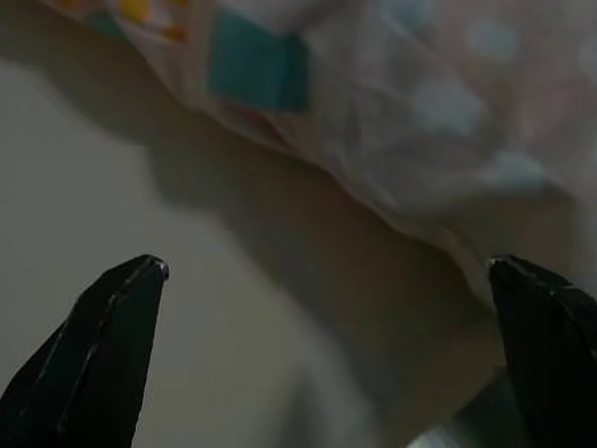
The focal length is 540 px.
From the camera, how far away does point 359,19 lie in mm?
141

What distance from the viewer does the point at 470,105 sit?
13.4cm

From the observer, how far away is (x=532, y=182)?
0.13 meters

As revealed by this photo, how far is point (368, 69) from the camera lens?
0.14 m

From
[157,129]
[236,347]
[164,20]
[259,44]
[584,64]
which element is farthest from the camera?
[157,129]

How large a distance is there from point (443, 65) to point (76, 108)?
18.6cm

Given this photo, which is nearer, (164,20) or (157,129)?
(164,20)

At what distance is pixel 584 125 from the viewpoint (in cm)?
12.7

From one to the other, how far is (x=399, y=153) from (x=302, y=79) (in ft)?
0.12

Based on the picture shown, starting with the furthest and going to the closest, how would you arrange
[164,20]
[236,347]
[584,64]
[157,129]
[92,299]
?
1. [157,129]
2. [236,347]
3. [164,20]
4. [584,64]
5. [92,299]

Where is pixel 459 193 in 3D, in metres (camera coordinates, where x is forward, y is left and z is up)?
(0.145, -0.043, 0.008)

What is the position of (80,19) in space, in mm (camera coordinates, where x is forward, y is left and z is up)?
(231, 94, 89)

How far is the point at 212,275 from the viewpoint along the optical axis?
0.741 ft

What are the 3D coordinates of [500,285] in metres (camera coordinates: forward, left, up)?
(0.106, -0.039, -0.012)

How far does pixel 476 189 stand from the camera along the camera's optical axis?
0.463 feet

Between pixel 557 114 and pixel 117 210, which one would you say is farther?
pixel 117 210

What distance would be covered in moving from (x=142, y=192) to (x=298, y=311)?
86 mm

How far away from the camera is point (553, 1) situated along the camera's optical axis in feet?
0.42

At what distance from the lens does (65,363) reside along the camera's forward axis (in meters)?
0.07

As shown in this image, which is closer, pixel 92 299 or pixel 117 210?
pixel 92 299

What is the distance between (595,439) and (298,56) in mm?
120

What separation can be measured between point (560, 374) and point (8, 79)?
27.2 cm
